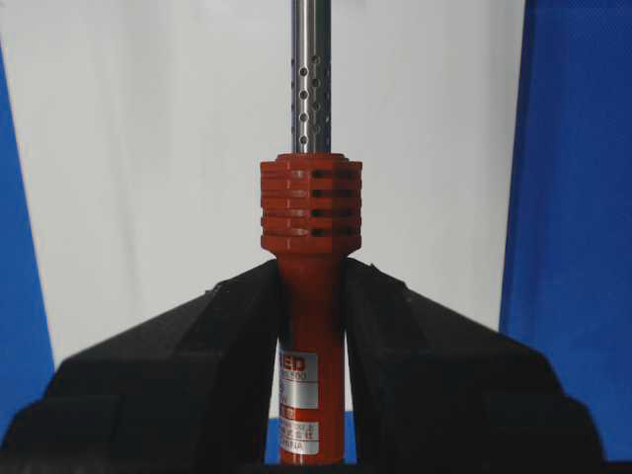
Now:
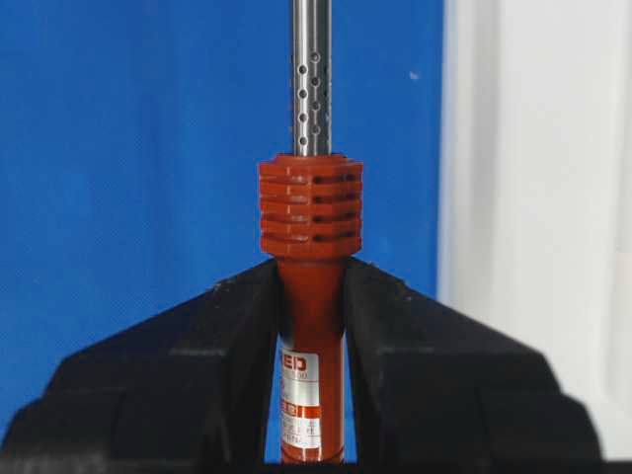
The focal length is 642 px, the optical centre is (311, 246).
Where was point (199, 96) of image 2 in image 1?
out of view
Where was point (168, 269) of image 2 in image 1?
out of view
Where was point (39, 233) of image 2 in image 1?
out of view
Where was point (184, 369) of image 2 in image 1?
on the gripper
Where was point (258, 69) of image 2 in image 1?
out of view
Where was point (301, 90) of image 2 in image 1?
moved
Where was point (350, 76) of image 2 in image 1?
out of view
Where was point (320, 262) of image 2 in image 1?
moved
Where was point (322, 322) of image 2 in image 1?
moved
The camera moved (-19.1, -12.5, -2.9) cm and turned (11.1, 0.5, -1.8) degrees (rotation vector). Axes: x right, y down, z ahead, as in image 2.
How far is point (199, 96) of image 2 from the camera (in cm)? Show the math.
In image 1: out of view, so can't triangulate
Estimated depth ≈ 27.3 cm
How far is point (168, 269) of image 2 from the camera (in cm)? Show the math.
In image 1: out of view, so can't triangulate
Estimated depth ≈ 28.2 cm
